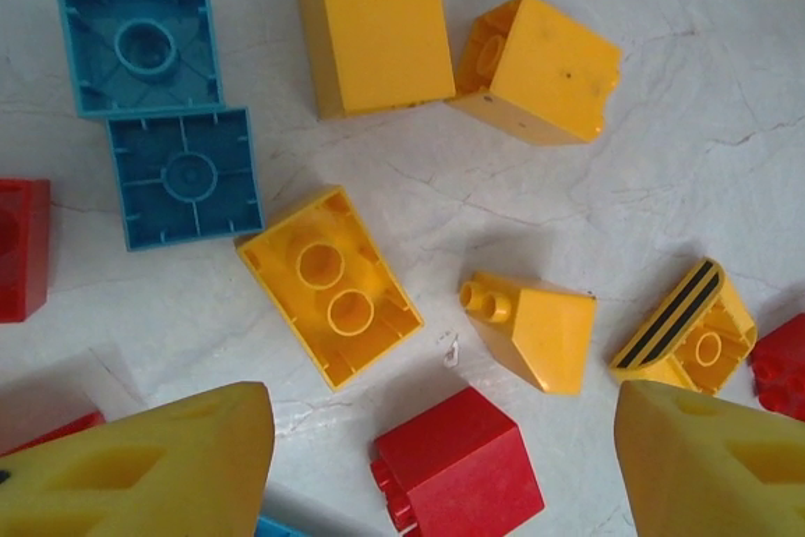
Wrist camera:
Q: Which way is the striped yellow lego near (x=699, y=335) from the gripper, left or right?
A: right
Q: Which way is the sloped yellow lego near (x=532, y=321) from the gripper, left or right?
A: right
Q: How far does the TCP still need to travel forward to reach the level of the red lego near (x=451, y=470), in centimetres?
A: 3.9
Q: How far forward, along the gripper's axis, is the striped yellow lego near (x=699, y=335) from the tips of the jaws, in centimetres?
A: 9.5
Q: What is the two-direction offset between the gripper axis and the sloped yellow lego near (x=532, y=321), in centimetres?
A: right by 2.7, then down by 3.1
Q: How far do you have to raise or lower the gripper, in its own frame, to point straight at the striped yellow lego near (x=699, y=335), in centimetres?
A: down by 6.3
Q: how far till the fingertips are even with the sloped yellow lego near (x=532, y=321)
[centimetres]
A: 6.4
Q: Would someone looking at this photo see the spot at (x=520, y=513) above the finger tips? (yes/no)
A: No
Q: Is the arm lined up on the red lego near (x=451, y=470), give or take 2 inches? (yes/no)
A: No
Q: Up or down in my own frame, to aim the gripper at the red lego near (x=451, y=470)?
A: down
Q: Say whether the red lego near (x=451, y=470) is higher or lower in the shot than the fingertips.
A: Lower
